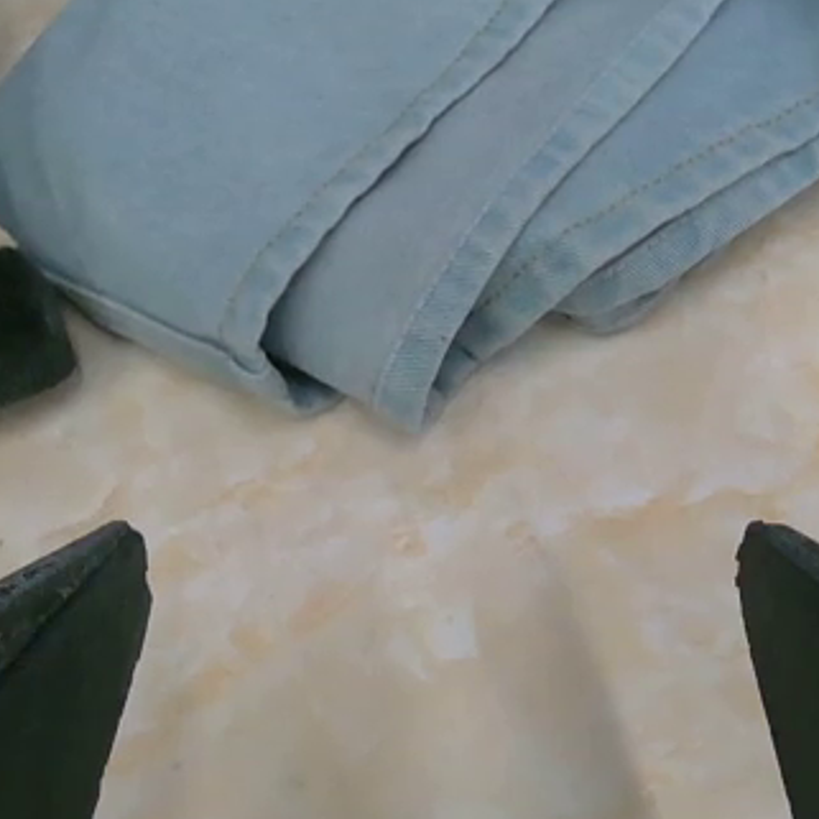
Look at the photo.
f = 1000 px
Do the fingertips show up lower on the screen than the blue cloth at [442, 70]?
Yes.
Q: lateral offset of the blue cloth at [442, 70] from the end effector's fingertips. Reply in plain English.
0.5 cm left to line up with the blue cloth at [442, 70].
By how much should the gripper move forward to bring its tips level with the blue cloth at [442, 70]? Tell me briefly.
Still 17.7 cm.
